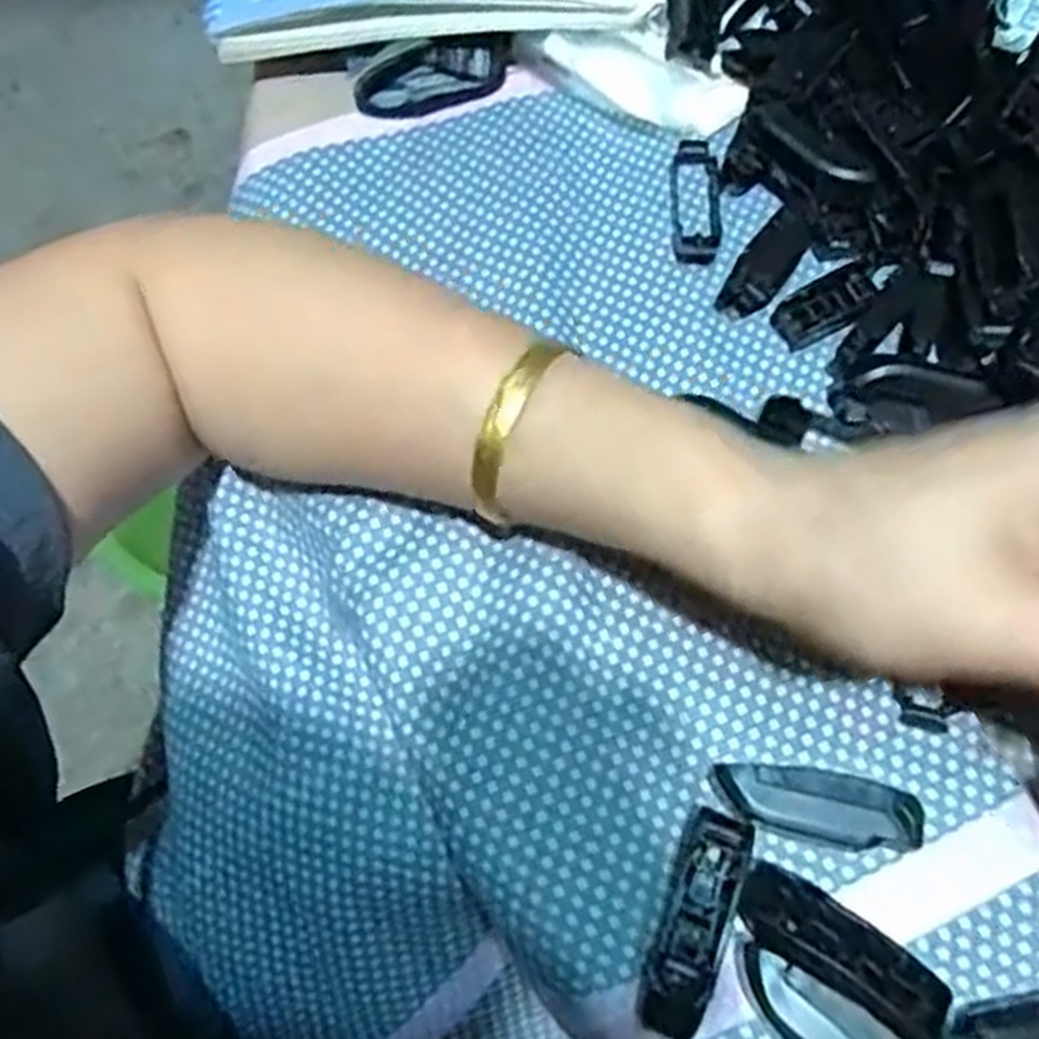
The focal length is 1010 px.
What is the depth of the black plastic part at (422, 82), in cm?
39.9
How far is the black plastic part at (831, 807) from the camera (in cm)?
28.2
